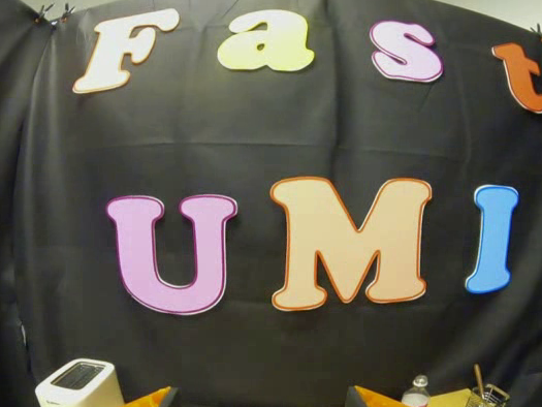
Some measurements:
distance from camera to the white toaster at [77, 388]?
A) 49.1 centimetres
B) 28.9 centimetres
A
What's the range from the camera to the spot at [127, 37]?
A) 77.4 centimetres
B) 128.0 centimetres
A
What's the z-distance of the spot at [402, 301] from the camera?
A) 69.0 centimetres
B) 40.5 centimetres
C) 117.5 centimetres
A
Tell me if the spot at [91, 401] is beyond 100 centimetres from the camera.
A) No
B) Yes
A
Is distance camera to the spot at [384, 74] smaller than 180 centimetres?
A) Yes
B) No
A
